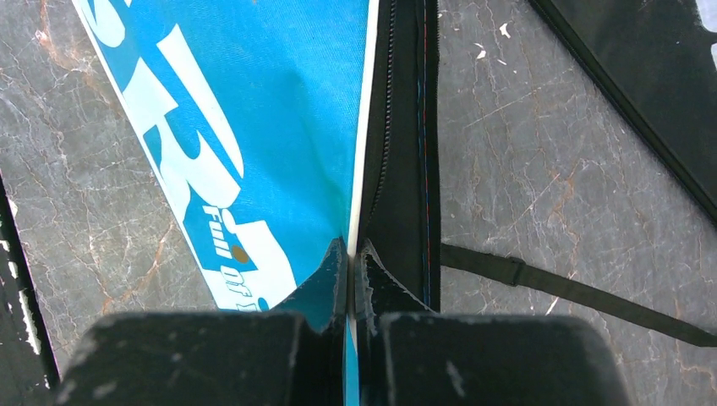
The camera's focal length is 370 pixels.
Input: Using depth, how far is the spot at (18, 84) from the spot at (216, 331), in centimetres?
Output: Measured point to point, the spot at (18, 84) and the spot at (216, 331) are 28.5 cm apart.
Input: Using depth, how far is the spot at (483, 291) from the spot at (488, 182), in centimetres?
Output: Measured point to point, the spot at (483, 291) and the spot at (488, 182) are 9.1 cm apart.
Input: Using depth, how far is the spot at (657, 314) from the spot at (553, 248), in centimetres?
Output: Measured point to point, the spot at (657, 314) and the spot at (553, 248) are 13.7 cm apart.
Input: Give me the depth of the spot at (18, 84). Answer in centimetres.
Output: From where the picture was taken, the spot at (18, 84) is about 22.3 cm away.
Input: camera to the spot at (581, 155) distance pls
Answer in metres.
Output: The z-distance from the camera to the spot at (581, 155) is 0.298 m.
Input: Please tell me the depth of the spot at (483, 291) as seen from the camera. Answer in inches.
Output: The depth of the spot at (483, 291) is 11.9 in.
